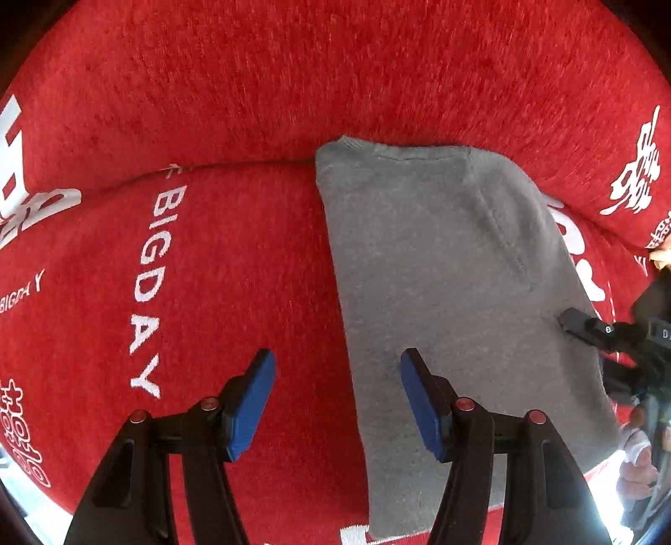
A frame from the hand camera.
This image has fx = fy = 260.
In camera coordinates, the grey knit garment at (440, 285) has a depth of sixteen centimetres.
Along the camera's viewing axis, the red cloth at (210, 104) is twelve centimetres out.
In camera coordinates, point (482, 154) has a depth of seventeen centimetres.
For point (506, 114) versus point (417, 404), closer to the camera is point (417, 404).
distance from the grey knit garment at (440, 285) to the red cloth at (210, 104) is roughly twenty centimetres
